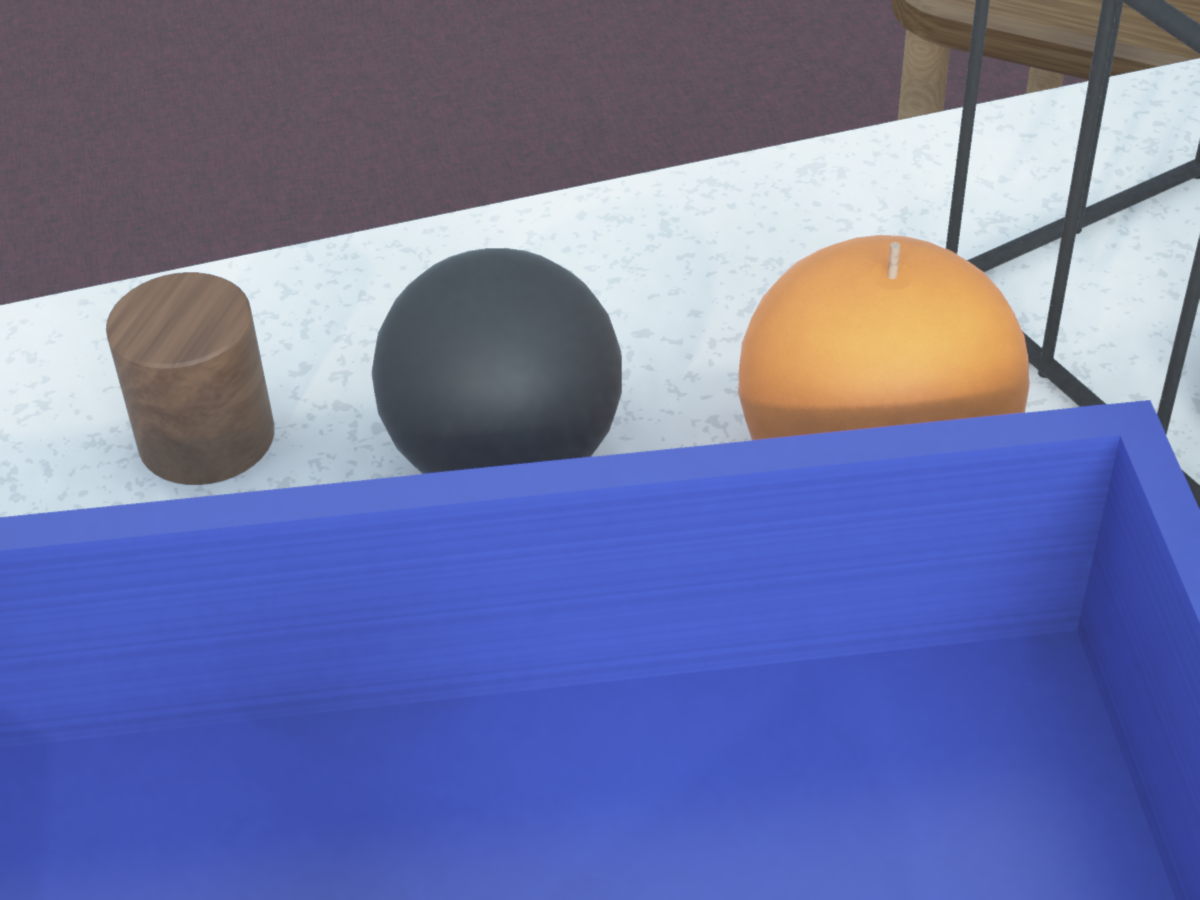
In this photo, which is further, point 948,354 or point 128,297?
point 128,297

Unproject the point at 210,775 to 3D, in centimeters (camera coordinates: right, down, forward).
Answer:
(-9.7, 8.1, 49.7)

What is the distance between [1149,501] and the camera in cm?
45.6

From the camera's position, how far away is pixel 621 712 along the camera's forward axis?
1.665ft

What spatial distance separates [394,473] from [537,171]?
1296 millimetres

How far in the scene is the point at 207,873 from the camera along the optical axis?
47.7cm

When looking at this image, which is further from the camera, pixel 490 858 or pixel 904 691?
pixel 904 691

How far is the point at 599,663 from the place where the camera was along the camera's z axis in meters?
0.509

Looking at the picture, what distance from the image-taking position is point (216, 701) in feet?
1.647

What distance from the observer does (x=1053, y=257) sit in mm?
632

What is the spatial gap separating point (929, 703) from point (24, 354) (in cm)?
29.6

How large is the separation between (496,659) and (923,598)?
109 millimetres

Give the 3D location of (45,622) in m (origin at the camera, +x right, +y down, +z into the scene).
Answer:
(-0.131, 0.041, 0.474)

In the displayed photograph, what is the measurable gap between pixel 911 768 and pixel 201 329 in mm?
224

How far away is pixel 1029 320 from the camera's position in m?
0.612

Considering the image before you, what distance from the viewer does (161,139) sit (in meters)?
1.894

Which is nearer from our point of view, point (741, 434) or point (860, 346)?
point (860, 346)
